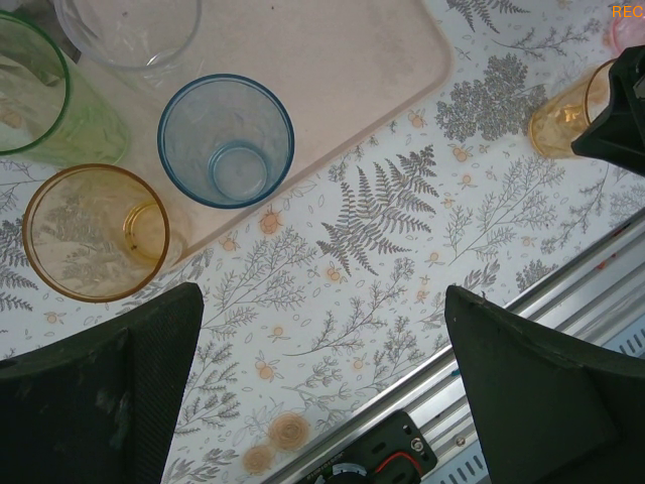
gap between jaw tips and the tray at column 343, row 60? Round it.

32 cm

